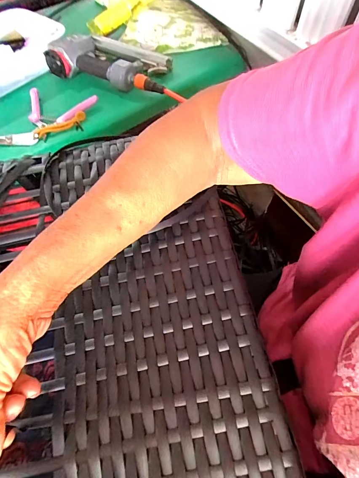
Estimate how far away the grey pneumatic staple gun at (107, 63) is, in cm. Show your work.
Endpoints: (47, 45), (168, 71)
Real size ≈ 26.5 cm
Size in pixels = √((168 − 47)² + (71 − 45)²) = 124 px
Focal length ≈ 280 px
Depth = focal length × real size ÷ size in pixels = 280 × 26.5 ÷ 124 = 59.8 cm
